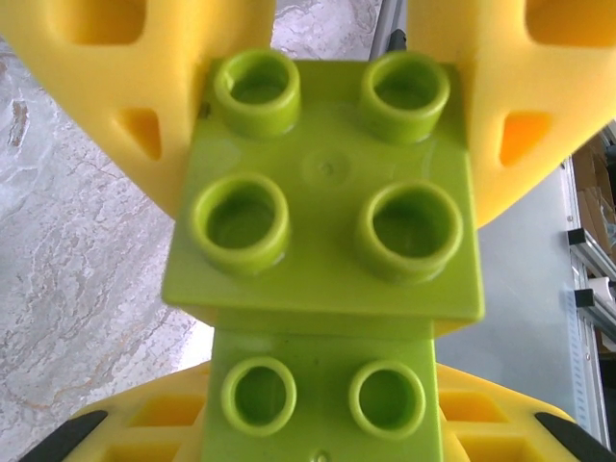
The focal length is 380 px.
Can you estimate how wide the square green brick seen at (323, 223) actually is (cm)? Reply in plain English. About 3.0 centimeters across.
